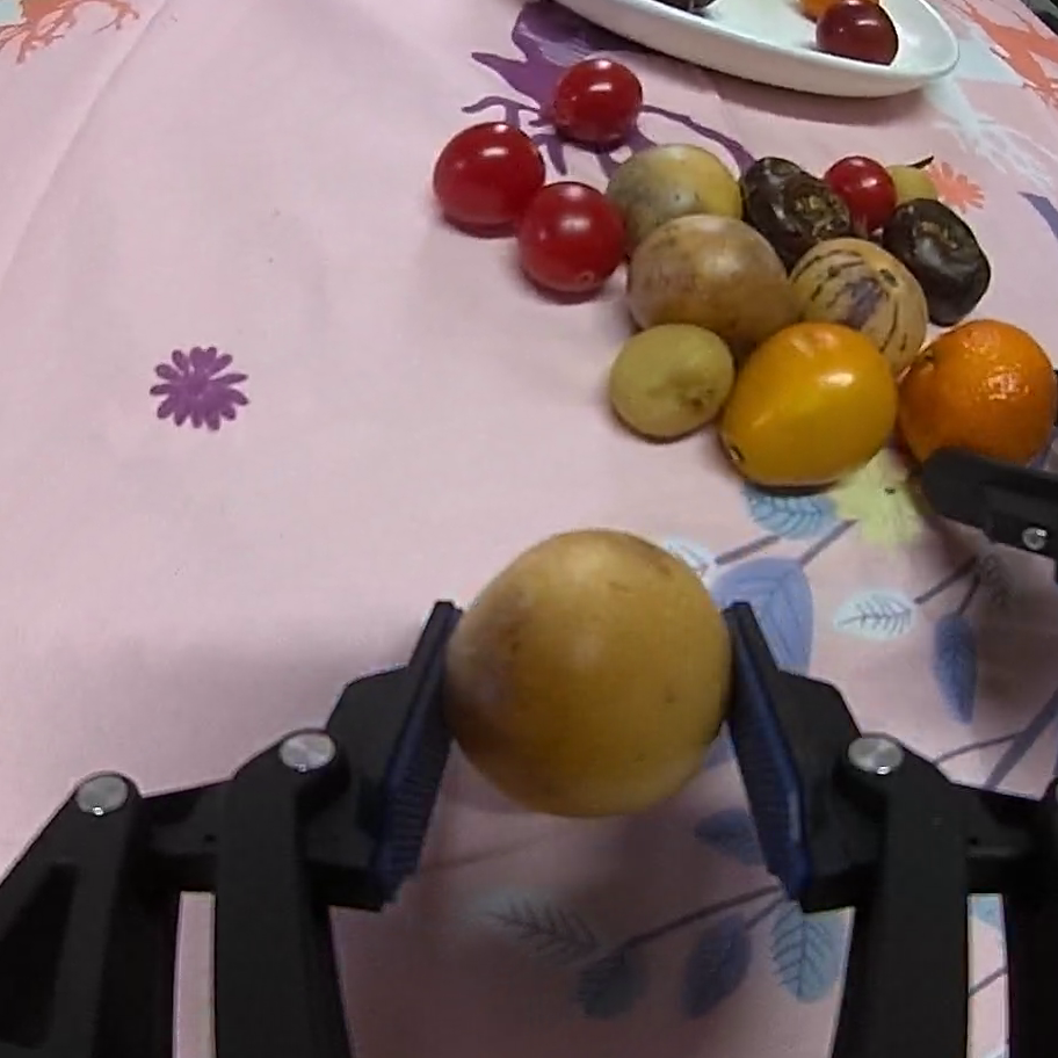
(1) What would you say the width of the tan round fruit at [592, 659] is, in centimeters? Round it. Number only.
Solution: 4
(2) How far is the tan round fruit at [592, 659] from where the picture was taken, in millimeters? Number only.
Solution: 89
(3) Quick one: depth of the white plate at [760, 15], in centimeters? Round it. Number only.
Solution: 32
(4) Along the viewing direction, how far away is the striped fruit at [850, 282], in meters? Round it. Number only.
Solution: 0.17
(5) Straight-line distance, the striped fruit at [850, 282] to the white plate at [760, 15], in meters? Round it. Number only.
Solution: 0.24
